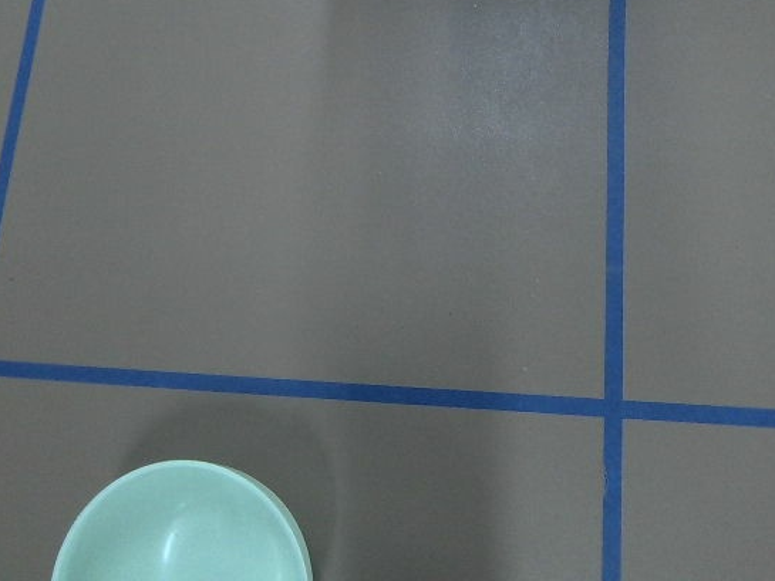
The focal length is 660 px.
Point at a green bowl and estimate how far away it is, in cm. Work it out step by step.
Pixel: (178, 520)
Edges: (76, 520), (295, 520)
Size in the image = 295 - 76 = 219 px
Real size ≈ 11.3 cm
Depth = focal length * real size / size in the image = 660 * 11.3 / 219 = 34.1 cm
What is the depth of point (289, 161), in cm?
41.5
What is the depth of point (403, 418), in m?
0.38
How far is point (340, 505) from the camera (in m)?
0.37
